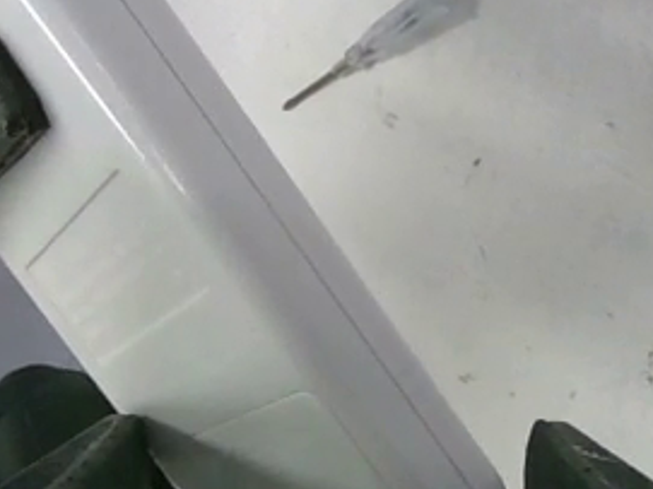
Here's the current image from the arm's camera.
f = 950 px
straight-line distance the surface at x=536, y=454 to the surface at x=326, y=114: 28.8 cm
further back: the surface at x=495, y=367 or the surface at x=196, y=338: the surface at x=495, y=367
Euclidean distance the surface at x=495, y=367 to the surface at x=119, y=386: 21.1 cm
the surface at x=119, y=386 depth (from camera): 14.4 cm
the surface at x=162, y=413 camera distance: 14.0 cm
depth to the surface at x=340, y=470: 11.8 cm
